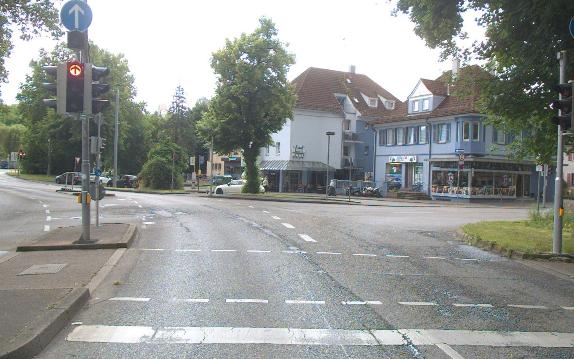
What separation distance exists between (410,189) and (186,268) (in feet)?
142

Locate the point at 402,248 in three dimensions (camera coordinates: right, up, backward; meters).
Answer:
(2.54, -1.45, -11.47)

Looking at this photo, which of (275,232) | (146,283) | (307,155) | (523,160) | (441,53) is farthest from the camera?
(307,155)

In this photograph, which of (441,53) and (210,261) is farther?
(441,53)

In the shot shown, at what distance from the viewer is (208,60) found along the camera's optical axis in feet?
116

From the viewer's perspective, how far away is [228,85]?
38.2 m

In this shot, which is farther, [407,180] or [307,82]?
[307,82]

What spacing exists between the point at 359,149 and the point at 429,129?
1396 centimetres

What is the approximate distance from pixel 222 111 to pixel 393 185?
22.7 m

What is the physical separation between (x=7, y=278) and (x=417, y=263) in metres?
6.61

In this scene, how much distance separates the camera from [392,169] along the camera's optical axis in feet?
172

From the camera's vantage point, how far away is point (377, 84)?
66.9 m

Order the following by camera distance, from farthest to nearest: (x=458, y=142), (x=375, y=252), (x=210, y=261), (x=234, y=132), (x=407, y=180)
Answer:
(x=407, y=180) > (x=458, y=142) > (x=234, y=132) > (x=375, y=252) > (x=210, y=261)

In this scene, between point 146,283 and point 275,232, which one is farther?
point 275,232

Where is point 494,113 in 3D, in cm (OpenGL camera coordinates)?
(610, 184, -1527)

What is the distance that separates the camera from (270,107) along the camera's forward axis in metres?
35.6

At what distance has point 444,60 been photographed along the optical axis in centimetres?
1860

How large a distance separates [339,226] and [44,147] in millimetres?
74731

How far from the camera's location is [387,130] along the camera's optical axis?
176 feet

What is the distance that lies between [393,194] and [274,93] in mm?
19222

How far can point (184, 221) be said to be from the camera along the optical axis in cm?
1636

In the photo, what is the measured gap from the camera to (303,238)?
40.8ft

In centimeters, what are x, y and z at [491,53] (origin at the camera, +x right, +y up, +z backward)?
(656, 386, -1660)
